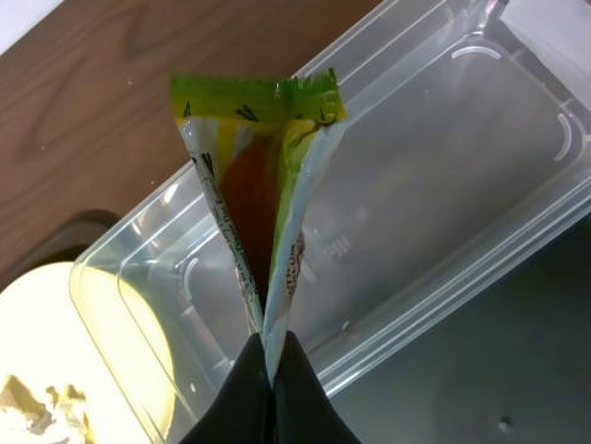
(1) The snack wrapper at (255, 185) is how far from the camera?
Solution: 9.1 cm
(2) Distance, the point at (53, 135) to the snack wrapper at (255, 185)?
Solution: 33.9 cm
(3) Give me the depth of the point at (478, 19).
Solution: 28.8 cm
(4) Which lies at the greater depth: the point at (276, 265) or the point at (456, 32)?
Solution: The point at (456, 32)
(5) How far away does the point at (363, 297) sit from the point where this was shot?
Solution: 28.1 cm
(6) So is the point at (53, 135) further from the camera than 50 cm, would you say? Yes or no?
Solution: No
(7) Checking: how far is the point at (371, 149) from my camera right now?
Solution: 29.4 cm
